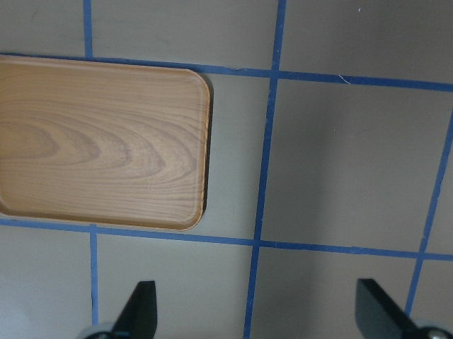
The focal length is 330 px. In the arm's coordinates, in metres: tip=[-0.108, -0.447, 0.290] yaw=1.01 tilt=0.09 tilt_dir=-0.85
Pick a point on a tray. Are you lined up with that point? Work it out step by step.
Tray: pixel (104, 140)
Going straight down, the gripper lands at: (243, 169)
Gap right in the picture ~ -0.192 m
Gap up in the picture ~ 0.044 m
Picture right, in the arm's axes = (cos(yaw), sin(yaw)) = (cos(1.01), sin(1.01)) = (0.532, 0.847)
Picture up, in the arm's axes = (-sin(yaw), cos(yaw)) = (-0.847, 0.532)
Move = gap right * picture right + gap up * picture up = -0.192 * (0.532, 0.847) + 0.044 * (-0.847, 0.532) = (-0.139, -0.139) m
New position = tip + move = (-0.108, -0.447) + (-0.139, -0.139) = (-0.247, -0.586) m
Distance to move = sqrt((-0.139)**2 + (-0.139)**2) = 0.197 m
Lined up (within 0.02 m)? 0.197 >= 0.02, so no
